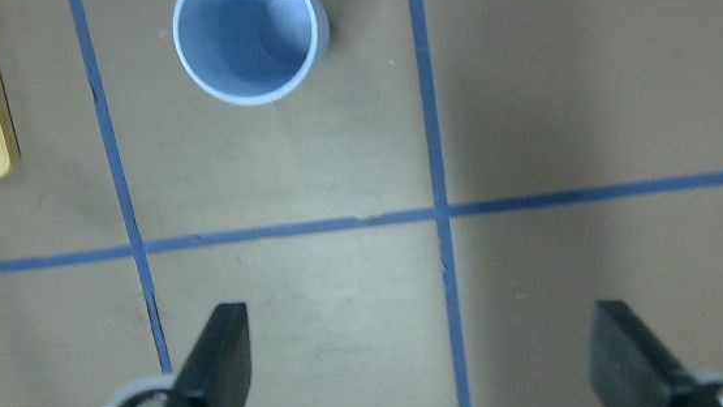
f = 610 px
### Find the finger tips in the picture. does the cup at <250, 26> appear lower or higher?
higher

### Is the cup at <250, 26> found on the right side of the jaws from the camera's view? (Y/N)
N

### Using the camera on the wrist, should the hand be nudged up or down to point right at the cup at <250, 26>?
up

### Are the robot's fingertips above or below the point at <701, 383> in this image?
above

